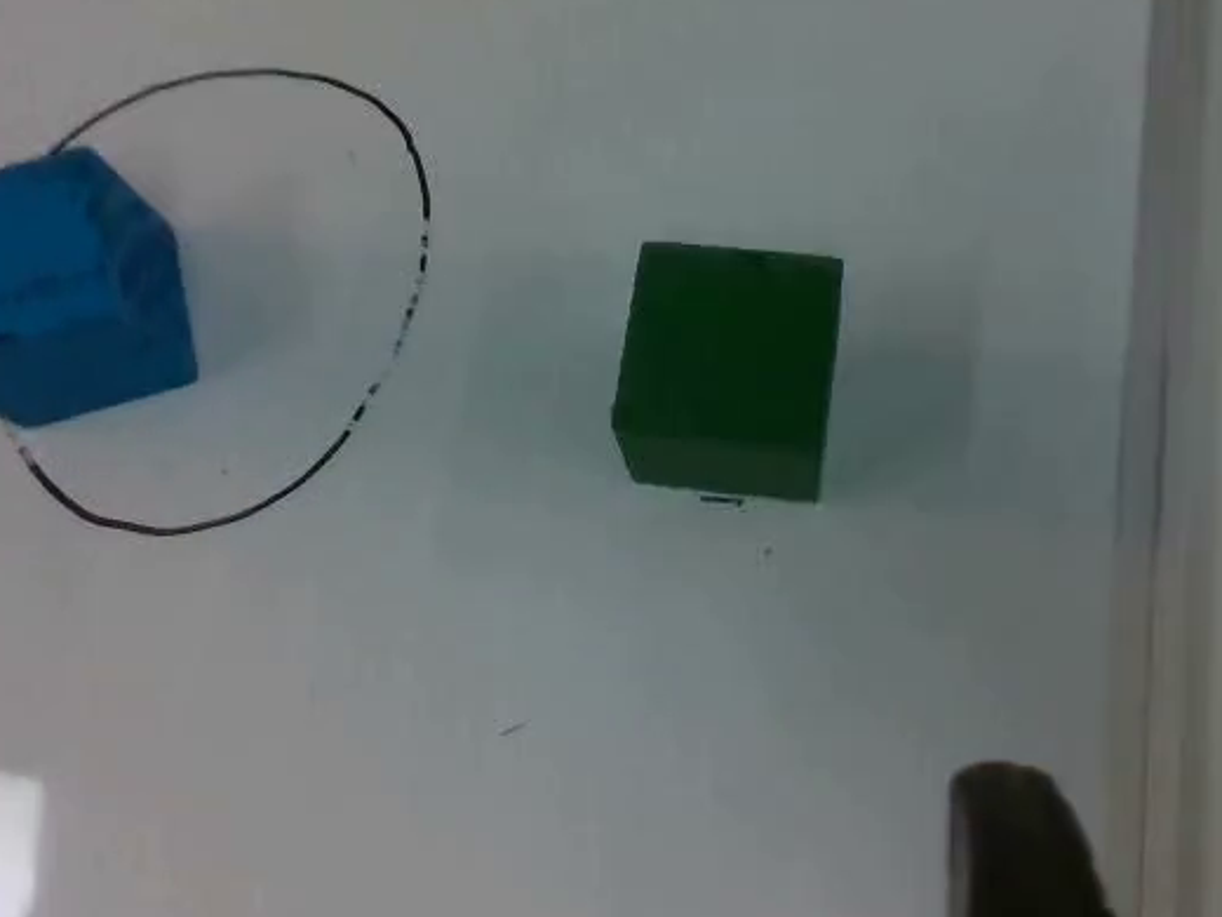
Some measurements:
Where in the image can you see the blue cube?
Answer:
(74, 288)
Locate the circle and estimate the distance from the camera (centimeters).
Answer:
(414, 264), 40.0 cm
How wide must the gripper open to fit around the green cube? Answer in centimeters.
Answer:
4.8 cm wide.
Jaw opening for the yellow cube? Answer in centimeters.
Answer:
This image doesn't seem to have a yellow cube in it.
